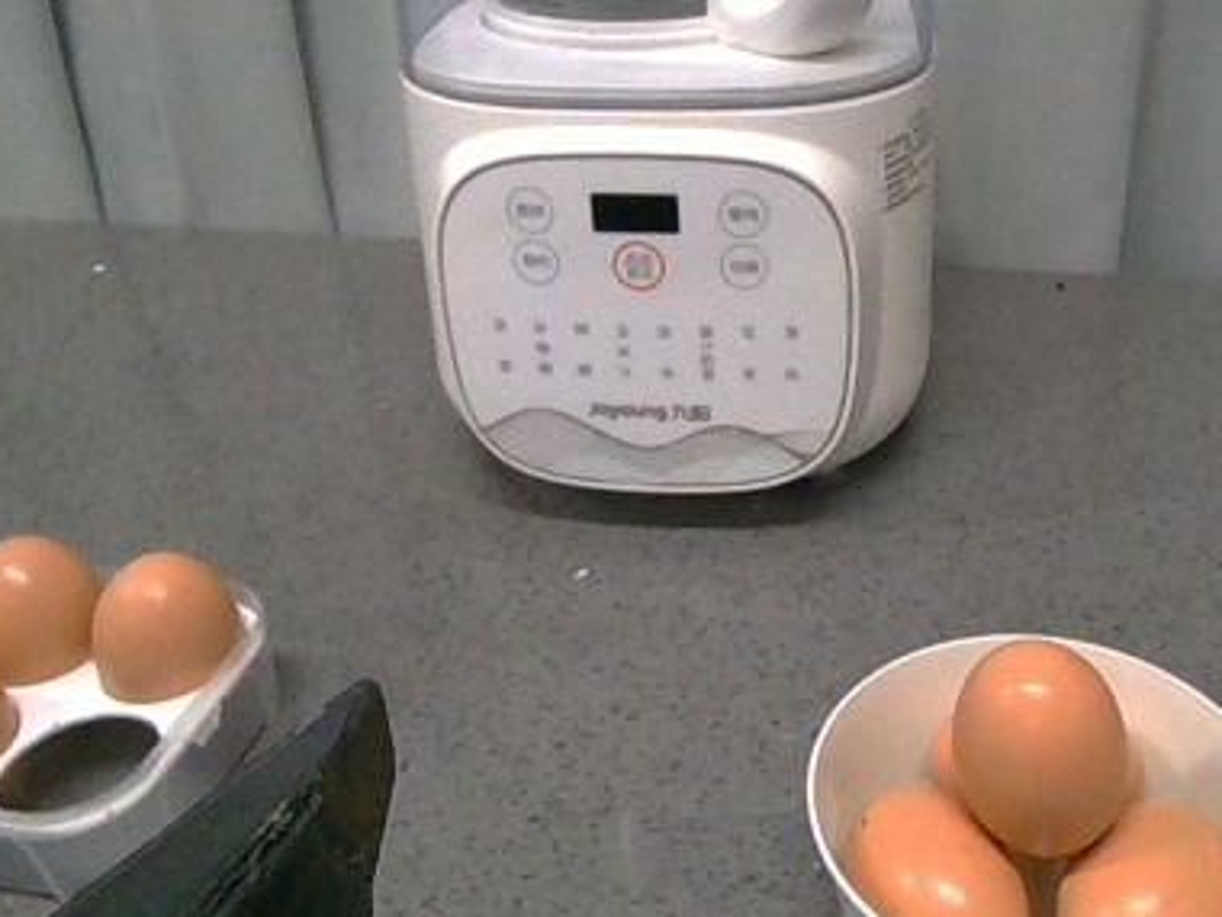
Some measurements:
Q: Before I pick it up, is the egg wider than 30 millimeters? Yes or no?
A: Yes
